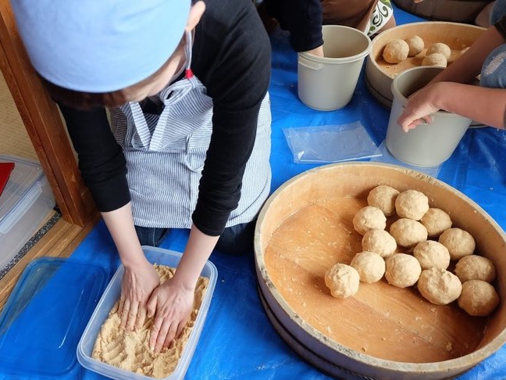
Grasp planning: width of the miso ball at x=478, y=298? In meters, please. Answer in JSON. -> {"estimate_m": 0.1}
Tell me the distance from the viewpoint to the clear plastic storage box at x=109, y=304. In meters, please. Answer in JSON. -> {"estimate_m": 1.3}
Tell me how wide the white plastic bucket at x=423, y=134 is. In meters, please. Answer in JSON. -> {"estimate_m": 0.3}
